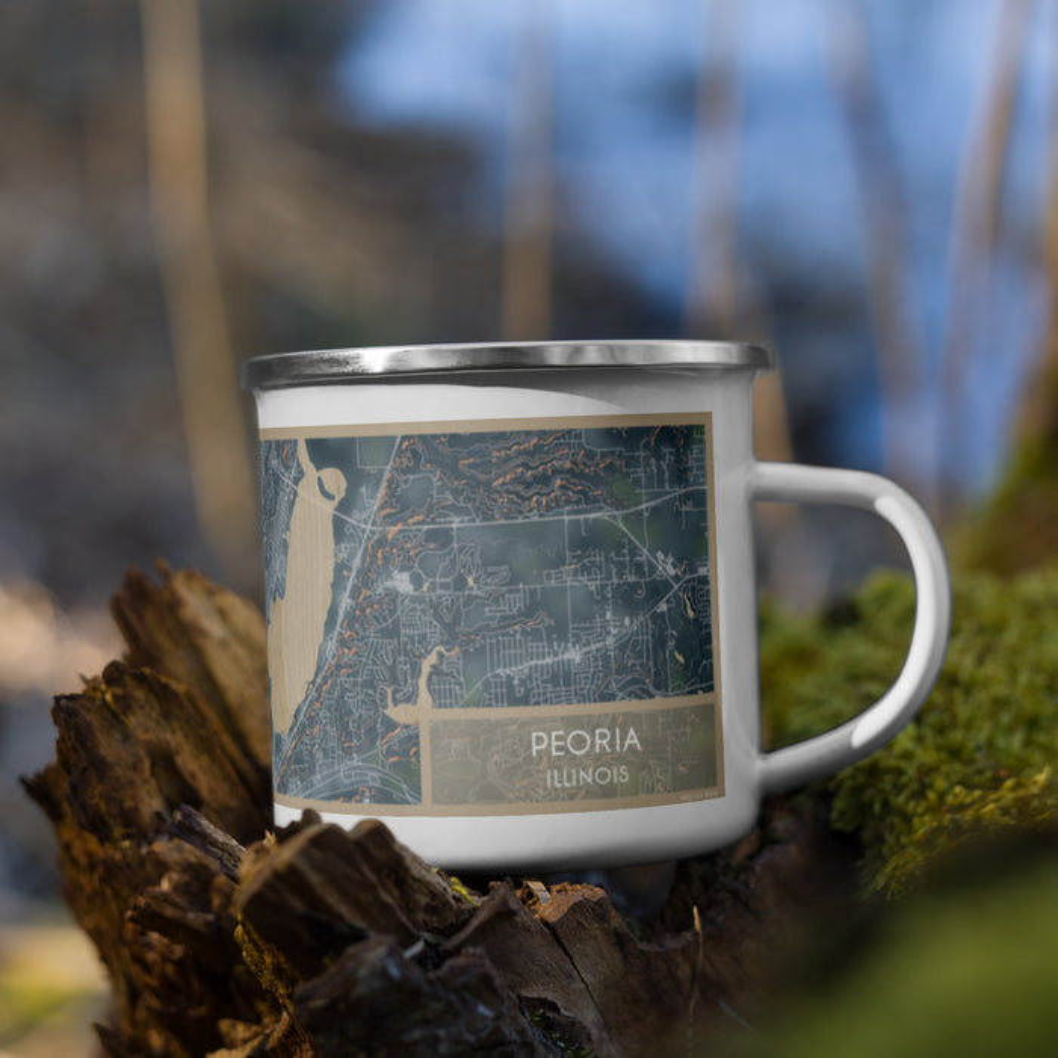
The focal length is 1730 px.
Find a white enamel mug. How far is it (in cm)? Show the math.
Pixel: (540, 596)
Endpoints: (268, 535), (927, 692)
Span in pixels = sqrt((927 - 268)^2 + (692 - 535)^2) = 677 px
Actual span: about 10.7 cm
Depth = focal length * actual span / span in pixels = 1730 * 10.7 / 677 = 27.3 cm
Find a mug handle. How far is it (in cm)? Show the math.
Pixel: (922, 632)
Endpoints: (862, 759), (868, 475)
Span in pixels = sqrt((868 - 862)^2 + (759 - 475)^2) = 284 px
Actual span: about 4.8 cm
Depth = focal length * actual span / span in pixels = 1730 * 4.8 / 284 = 29.2 cm
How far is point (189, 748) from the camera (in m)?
0.303
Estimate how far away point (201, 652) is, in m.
0.331
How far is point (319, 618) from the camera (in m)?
0.278
